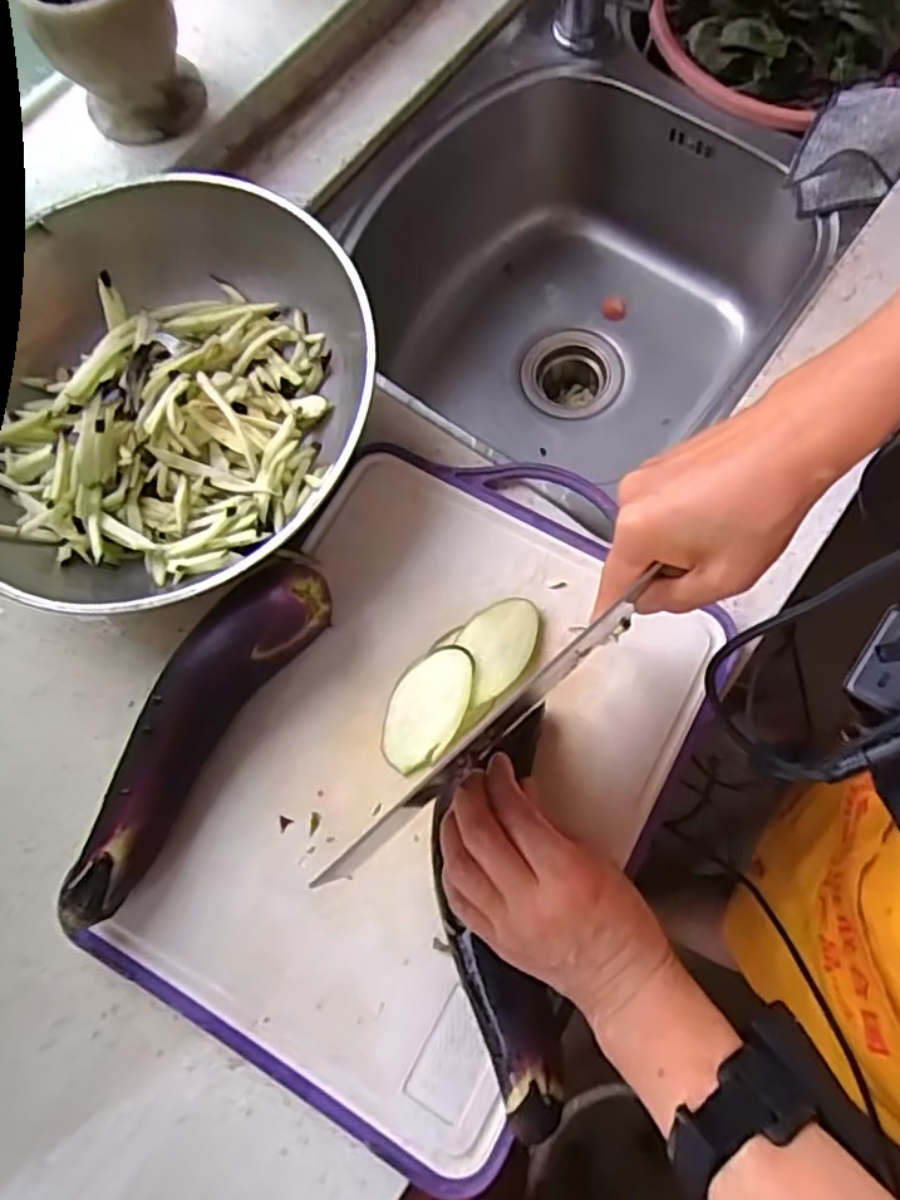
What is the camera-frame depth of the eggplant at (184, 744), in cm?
44.5
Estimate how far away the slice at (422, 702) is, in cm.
46.0
